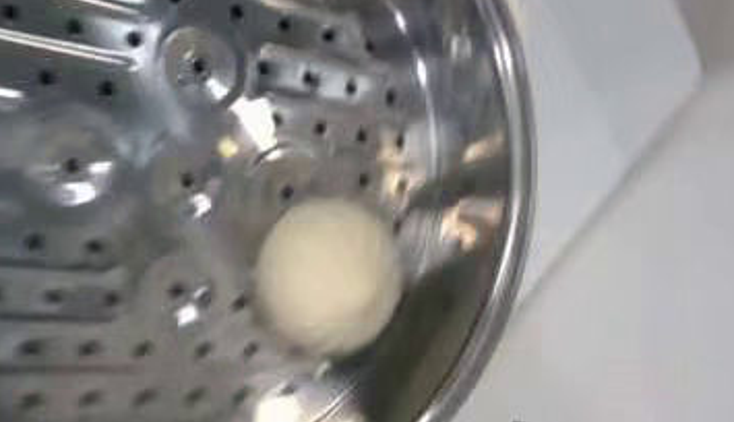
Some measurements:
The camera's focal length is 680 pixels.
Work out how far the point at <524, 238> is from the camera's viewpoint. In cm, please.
32.8 cm
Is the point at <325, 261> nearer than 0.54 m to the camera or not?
Yep
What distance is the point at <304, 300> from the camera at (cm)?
31.2 cm
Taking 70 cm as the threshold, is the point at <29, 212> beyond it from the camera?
Nope
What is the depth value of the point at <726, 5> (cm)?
83.2 cm
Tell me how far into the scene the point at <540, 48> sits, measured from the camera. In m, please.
0.620 m
